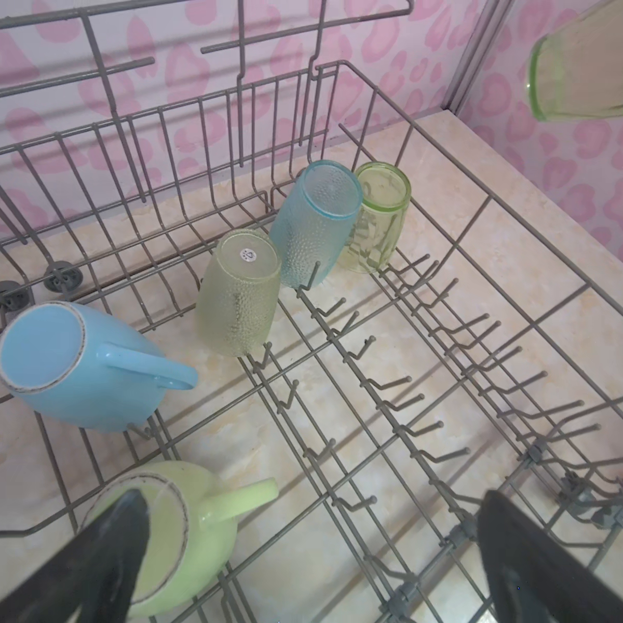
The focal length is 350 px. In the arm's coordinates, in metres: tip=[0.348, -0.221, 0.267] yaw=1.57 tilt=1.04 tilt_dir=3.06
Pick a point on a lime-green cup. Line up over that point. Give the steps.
Lime-green cup: at (195, 509)
Going straight down, the gripper lands at: (262, 540)
Gap right in the image ≈ -0.044 m
Gap up in the image ≈ 0.011 m
Image right, in the arm's axes = (cos(yaw), sin(yaw)) = (cos(1.57), sin(1.57)) = (0.001, 1.000)
Image up, in the arm's axes = (-sin(yaw), cos(yaw)) = (-1.000, 0.001)
Move = gap right * image right + gap up * image up = -0.044 * (0.001, 1.000) + 0.011 * (-1.000, 0.001) = (-0.011, -0.044) m
New position = tip + move = (0.348, -0.221) + (-0.011, -0.044) = (0.337, -0.265) m
Length of the move = sqrt((-0.011)^2 + (-0.044)^2) = 0.045 m
Lined up before moving (within 0.02 m)? 0.045 >= 0.02, so no
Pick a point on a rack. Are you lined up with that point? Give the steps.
Rack: at (151, 290)
Going straight down, the gripper lands at: (262, 540)
Gap right in the image ≈ -0.143 m
Gap up in the image ≈ 0.229 m
Image right, in the arm's axes = (cos(yaw), sin(yaw)) = (cos(1.57), sin(1.57)) = (0.001, 1.000)
Image up, in the arm's axes = (-sin(yaw), cos(yaw)) = (-1.000, 0.001)
Move = gap right * image right + gap up * image up = -0.143 * (0.001, 1.000) + 0.229 * (-1.000, 0.001) = (-0.229, -0.143) m
New position = tip + move = (0.348, -0.221) + (-0.229, -0.143) = (0.119, -0.364) m
Length of the move = sqrt((-0.229)^2 + (-0.143)^2) = 0.270 m
Lined up (within 0.02 m)? 0.270 >= 0.02, so no
